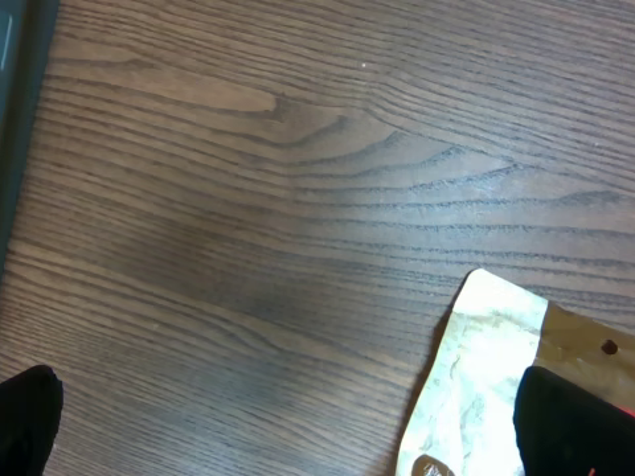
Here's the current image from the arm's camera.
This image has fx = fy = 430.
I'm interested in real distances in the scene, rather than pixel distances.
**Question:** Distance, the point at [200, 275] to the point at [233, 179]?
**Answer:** 0.059 m

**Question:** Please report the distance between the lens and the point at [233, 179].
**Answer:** 0.240 m

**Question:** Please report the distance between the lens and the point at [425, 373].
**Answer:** 0.244 m

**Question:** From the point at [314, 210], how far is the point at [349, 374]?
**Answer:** 0.095 m

